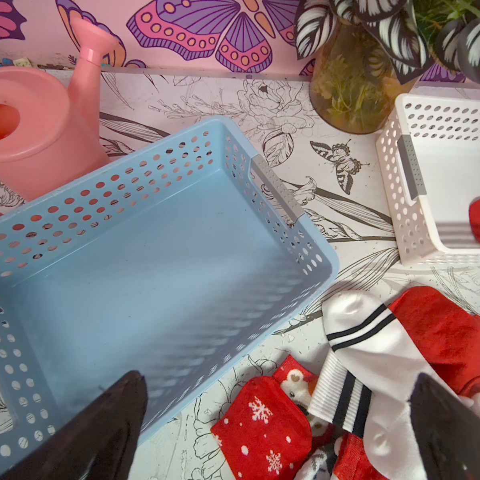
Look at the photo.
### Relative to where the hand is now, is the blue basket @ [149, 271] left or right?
left

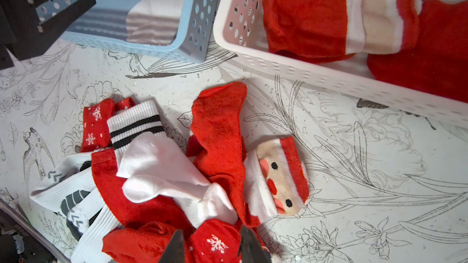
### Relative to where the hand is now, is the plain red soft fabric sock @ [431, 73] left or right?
right

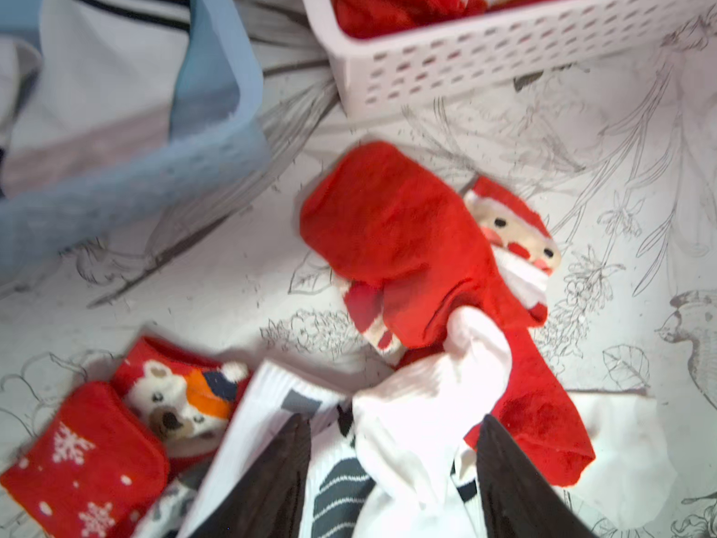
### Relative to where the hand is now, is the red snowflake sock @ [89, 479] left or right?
left

